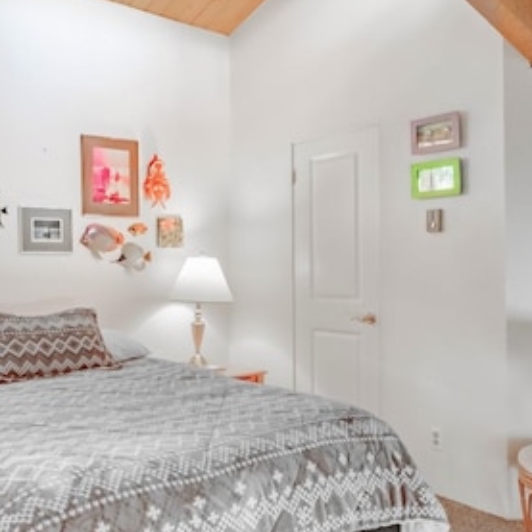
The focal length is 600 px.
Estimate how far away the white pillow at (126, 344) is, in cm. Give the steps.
Edge pixels: (102, 331), (149, 356)
Actual size ≈ 29.5 cm
Size in pixels = √((149 - 102)² + (356 - 331)²) = 53 px
Distance from the camera = focal length · actual size / size in pixels = 600 · 29.5 / 53 = 334.0 cm
